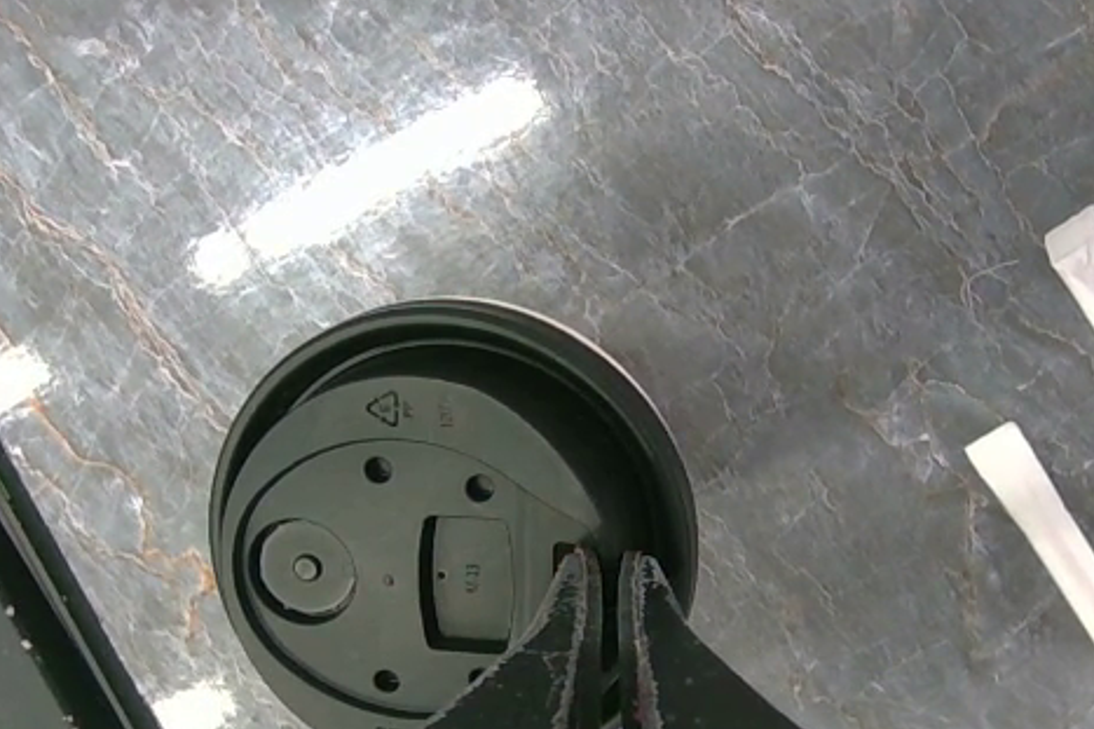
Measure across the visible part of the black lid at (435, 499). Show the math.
True size ≈ 8.3 cm
Edges: (222, 599), (647, 402)
Size in pixels = √((647 − 222)² + (599 − 402)²) = 468 px
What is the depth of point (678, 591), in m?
0.16
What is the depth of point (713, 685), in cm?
9.2
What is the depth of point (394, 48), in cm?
24.4
